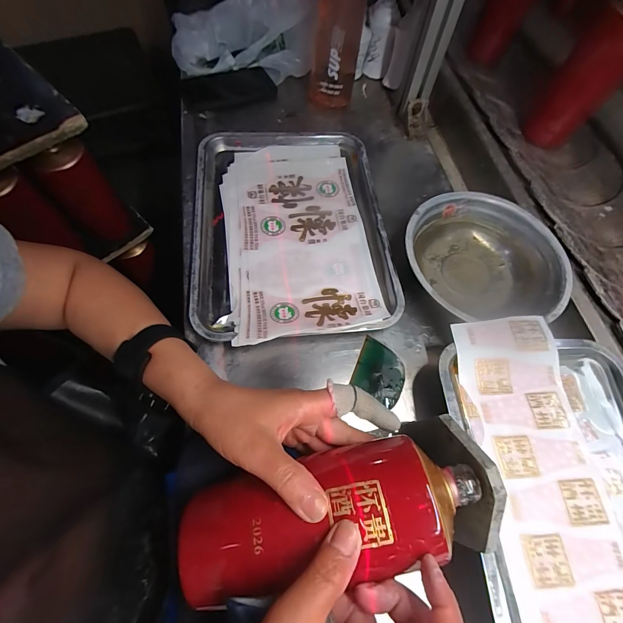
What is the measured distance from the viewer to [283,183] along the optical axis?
0.472 metres

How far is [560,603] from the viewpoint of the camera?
25.3 centimetres

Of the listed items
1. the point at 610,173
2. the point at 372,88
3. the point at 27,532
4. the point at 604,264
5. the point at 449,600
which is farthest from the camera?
the point at 372,88

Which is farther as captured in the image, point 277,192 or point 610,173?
point 610,173

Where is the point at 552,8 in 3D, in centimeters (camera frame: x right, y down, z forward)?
(56.9, -71.6, 74.2)

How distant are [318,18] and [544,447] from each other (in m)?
0.675

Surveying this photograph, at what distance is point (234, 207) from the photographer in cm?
44.6

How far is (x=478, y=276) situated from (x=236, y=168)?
394 mm

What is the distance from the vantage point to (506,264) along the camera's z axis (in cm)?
44.4

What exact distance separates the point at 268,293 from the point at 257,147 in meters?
0.262

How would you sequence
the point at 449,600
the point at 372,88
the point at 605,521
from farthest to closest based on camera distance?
the point at 372,88 > the point at 605,521 > the point at 449,600

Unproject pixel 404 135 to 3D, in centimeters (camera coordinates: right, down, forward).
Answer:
(16.6, -31.3, 55.9)

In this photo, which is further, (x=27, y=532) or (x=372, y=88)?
(x=372, y=88)

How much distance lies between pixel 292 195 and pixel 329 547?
42.1 cm

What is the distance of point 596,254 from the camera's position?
43.7cm

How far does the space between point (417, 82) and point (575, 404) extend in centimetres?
53.2

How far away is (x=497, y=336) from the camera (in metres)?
0.343

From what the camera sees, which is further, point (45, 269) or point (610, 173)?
point (610, 173)

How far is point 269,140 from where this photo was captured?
1.628 feet

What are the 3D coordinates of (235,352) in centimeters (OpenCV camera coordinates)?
(-9.0, 4.8, 37.0)

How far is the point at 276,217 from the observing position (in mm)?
447

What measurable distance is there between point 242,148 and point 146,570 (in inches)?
20.93

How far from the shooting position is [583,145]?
53.6 centimetres
